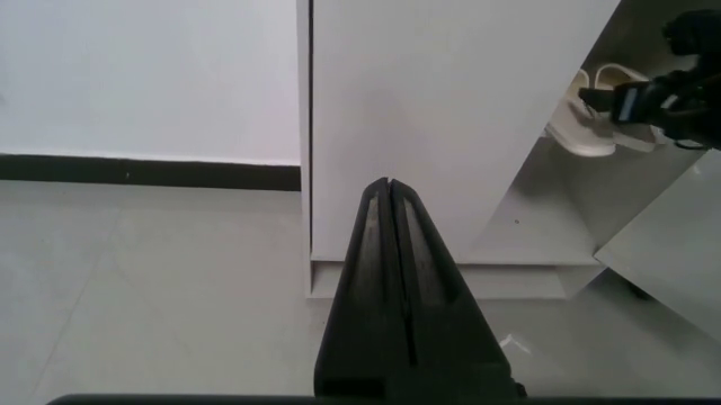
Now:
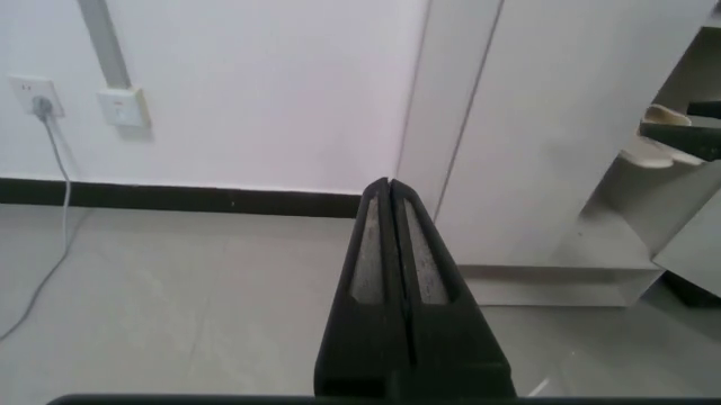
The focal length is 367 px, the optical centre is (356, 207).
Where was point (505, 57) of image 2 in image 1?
out of view
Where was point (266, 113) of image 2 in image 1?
[128, 68]
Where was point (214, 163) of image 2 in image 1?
[86, 129]
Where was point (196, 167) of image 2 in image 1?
[66, 132]
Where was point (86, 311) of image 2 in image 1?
out of view
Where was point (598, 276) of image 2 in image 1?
[541, 264]
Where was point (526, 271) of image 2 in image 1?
hidden
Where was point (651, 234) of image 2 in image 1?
[597, 224]
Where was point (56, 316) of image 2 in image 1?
out of view
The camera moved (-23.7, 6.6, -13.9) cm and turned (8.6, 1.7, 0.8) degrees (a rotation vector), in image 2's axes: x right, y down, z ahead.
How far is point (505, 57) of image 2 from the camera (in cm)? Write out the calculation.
Match in image 1: out of view, so can't triangulate
Estimated depth: about 48.6 cm
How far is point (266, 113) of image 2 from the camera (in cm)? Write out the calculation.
Match in image 1: (128, 68)
Lens distortion: small
Without the rotation = (128, 68) rotated by (-8.6, -1.7, -0.8) degrees = (121, 129)
Parallax in x = 121 - 266 = -145 px
Pixels from centre = 121 - 356 = -235 px
Depth = (focal length * move right - pixels from centre * move ahead) / parallax = (367 * (-23.7) - (-235) * (-13.9)) / (-145) = (-8697.9 - 3266.5) / (-145) = -11964.4 / (-145) = 82.5 cm
